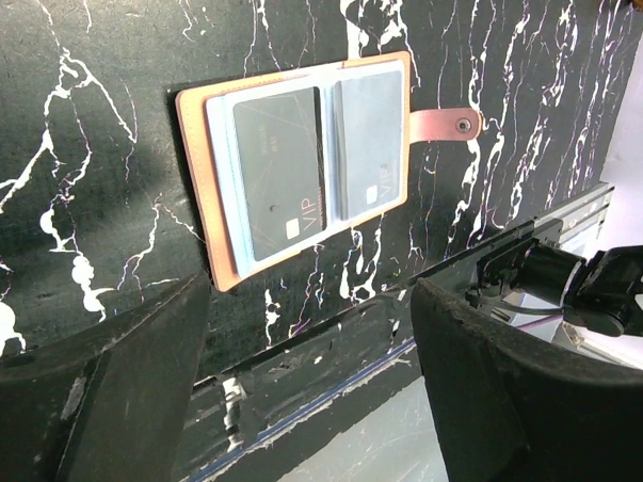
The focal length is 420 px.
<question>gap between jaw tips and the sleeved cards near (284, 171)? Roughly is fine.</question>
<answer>3 inches.</answer>
